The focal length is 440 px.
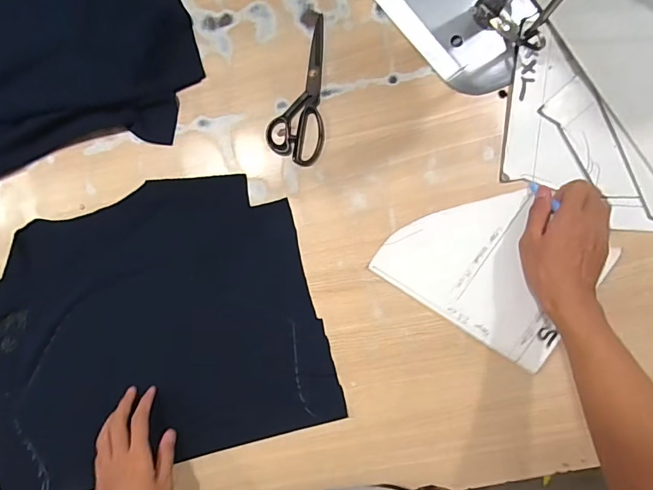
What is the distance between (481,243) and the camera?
59.8cm

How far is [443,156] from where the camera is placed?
0.608 meters

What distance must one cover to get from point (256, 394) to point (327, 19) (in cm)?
51.8

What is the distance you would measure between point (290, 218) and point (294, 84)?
0.595 ft

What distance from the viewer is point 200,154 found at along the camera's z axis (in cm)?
60.5

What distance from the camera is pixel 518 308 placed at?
1.960ft

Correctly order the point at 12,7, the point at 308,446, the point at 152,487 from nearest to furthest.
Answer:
the point at 152,487
the point at 308,446
the point at 12,7

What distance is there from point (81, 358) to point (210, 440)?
0.715 ft

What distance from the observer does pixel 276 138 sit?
0.605m

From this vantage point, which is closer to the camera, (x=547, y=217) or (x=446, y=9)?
(x=547, y=217)

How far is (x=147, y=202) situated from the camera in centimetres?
60.5

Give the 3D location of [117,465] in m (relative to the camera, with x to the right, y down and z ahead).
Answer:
(-0.250, 0.262, 0.511)

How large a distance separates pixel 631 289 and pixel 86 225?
745 millimetres

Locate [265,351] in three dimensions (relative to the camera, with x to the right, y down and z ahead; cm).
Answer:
(-8.5, 14.6, 60.7)

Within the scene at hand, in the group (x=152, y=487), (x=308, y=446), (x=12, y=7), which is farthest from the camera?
(x=12, y=7)

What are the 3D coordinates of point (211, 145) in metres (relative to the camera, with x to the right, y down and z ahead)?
(-0.160, -0.137, 0.605)

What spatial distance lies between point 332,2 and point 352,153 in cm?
20.5

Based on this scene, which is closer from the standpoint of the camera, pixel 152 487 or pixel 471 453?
pixel 152 487

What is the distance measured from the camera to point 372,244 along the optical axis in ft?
1.995

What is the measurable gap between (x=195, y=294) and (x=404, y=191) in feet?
1.054

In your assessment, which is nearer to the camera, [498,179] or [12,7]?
[498,179]

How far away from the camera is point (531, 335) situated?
0.597 meters

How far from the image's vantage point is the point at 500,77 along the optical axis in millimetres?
604
